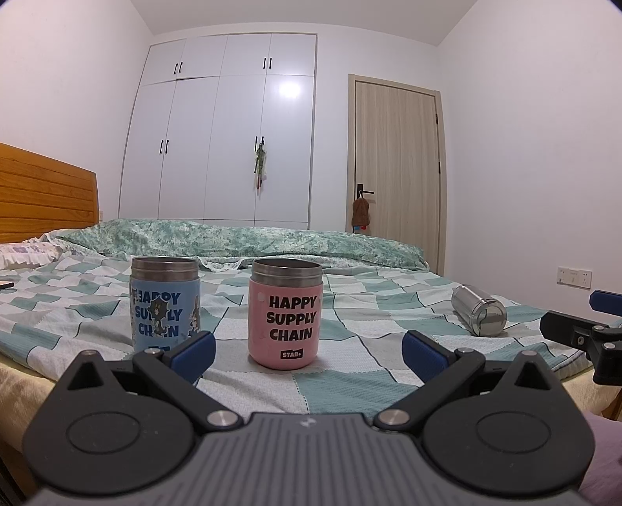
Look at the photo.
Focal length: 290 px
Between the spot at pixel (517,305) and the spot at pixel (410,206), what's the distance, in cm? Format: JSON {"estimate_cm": 197}
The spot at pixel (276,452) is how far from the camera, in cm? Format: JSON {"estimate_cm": 5}
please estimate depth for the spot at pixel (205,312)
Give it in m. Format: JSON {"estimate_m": 0.45}
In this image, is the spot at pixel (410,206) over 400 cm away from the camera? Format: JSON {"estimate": false}
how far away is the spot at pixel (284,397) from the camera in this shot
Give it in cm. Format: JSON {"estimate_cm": 22}
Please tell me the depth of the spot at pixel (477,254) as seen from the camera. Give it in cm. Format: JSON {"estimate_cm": 195}
